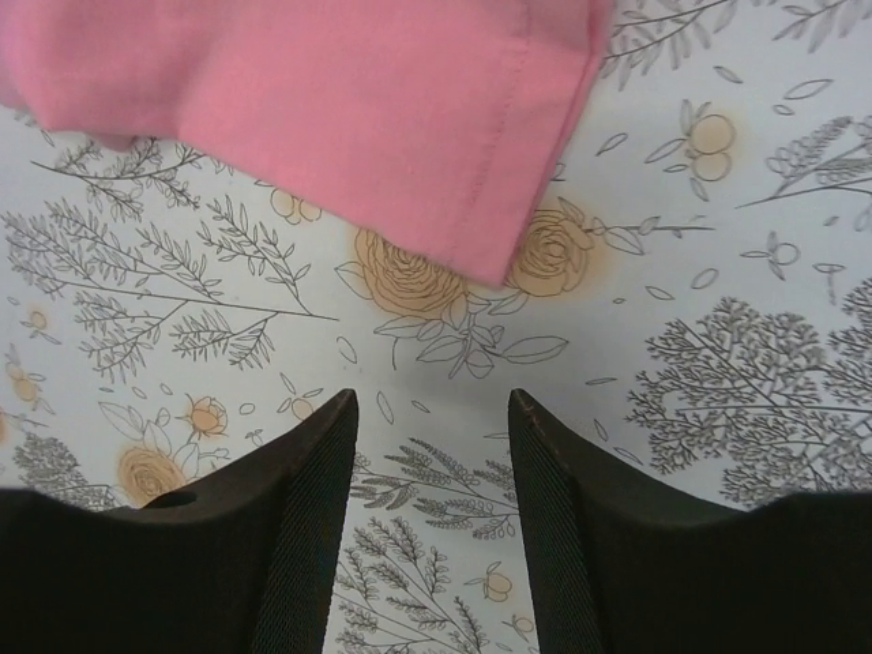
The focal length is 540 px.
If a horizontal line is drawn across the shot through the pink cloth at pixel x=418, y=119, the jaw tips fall below it.
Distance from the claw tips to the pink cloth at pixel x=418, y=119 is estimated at 8 cm.
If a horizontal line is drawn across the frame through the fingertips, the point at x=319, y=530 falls below it.
